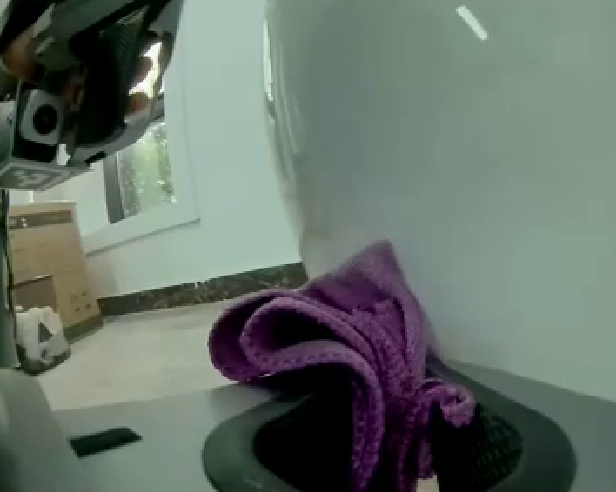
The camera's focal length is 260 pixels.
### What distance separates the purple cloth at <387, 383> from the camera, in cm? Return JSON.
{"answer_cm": 8.1}

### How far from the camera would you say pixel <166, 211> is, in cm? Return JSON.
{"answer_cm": 113.1}

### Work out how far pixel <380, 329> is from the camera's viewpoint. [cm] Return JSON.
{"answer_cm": 9.2}

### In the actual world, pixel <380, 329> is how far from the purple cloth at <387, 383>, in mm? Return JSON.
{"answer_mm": 19}

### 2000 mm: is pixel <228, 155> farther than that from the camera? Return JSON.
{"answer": false}

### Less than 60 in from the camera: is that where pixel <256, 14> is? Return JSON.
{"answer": true}

